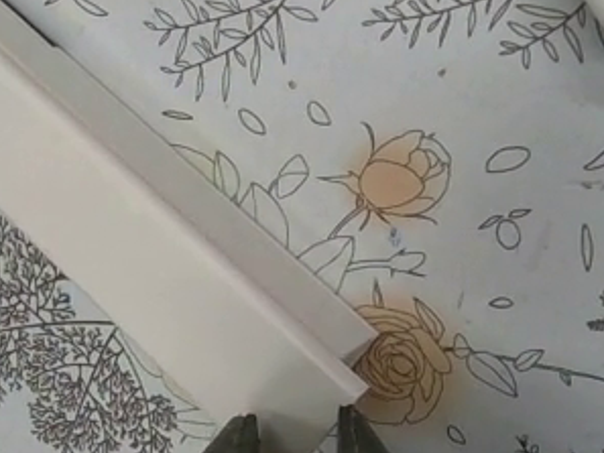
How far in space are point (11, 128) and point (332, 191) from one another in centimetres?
6.8

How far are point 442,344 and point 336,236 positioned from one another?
1.23 inches

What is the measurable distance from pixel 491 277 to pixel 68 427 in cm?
12.1

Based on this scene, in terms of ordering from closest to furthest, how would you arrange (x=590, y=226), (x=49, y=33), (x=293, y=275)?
1. (x=590, y=226)
2. (x=293, y=275)
3. (x=49, y=33)

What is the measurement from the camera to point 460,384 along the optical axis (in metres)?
0.16

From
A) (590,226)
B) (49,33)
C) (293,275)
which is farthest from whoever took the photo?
(49,33)

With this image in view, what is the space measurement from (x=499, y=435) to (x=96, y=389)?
0.10m

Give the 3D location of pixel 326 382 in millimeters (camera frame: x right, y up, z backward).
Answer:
(4, -29, -143)

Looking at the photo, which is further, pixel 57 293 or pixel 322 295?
pixel 57 293

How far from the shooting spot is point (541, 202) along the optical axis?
0.15 metres

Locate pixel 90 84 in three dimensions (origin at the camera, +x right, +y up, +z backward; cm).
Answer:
(-4.8, 3.1, -18.5)

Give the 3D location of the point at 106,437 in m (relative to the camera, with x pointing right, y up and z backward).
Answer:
(-0.051, -0.055, -0.203)

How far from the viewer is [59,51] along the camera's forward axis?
18.9 centimetres

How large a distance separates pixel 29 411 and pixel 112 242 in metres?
0.08

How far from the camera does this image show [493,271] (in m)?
0.15

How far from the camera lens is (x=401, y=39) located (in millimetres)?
158

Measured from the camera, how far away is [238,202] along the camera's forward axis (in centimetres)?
17.8

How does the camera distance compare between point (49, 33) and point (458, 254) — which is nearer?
point (458, 254)

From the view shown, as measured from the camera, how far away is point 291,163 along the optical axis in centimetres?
17.1

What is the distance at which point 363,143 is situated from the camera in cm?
16.4

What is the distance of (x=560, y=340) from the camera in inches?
5.94

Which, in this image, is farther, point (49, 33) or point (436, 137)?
point (49, 33)

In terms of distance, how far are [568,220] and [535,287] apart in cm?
1.4
